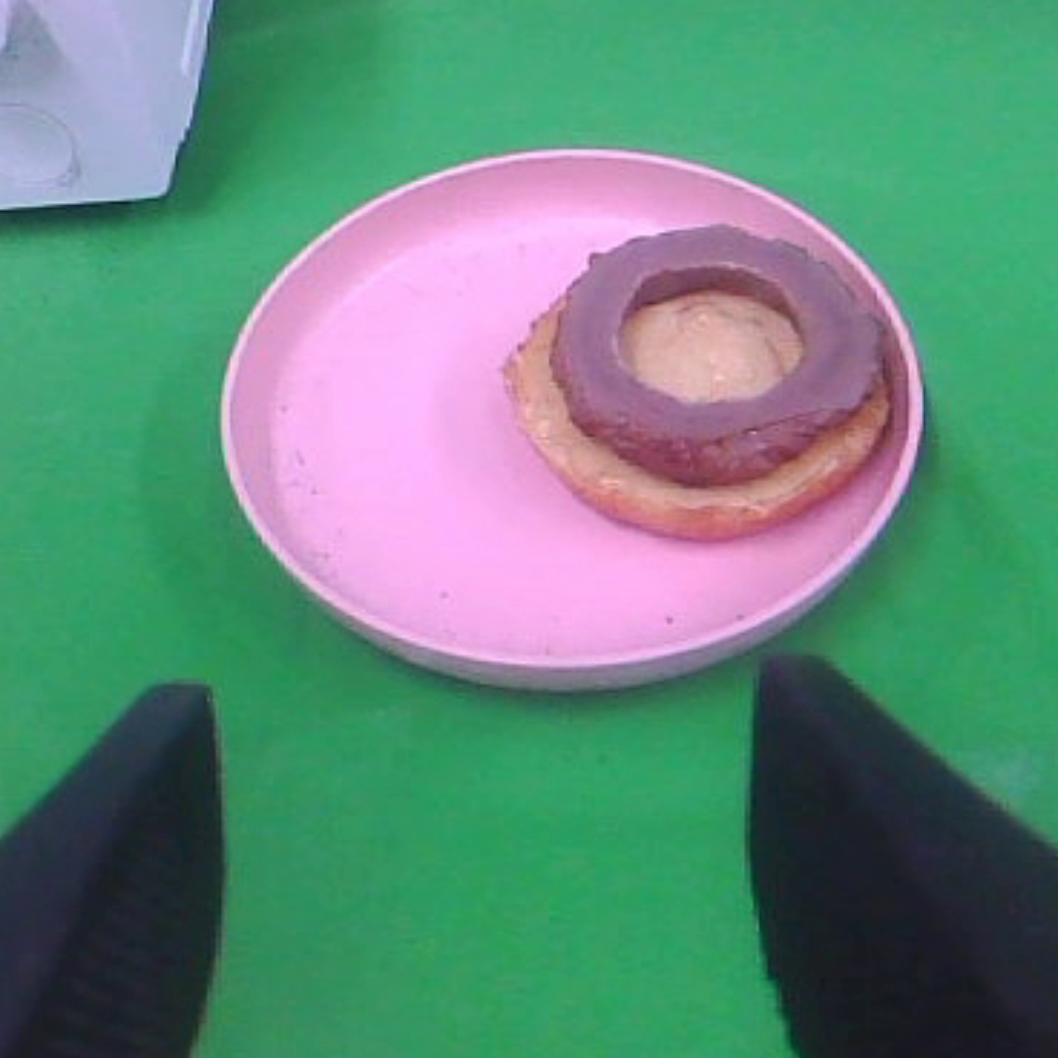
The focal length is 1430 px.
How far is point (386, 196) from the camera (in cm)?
50.1
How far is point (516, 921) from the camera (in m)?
0.370
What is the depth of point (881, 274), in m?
0.505
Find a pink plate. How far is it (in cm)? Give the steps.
Location: (389, 478)
Endpoints: (222, 419), (921, 419)
Size in pixels = 921 - 222 = 699 px
True size ≈ 21.2 cm
Depth = focal length × true size / size in pixels = 1430 × 21.2 / 699 = 43.4 cm
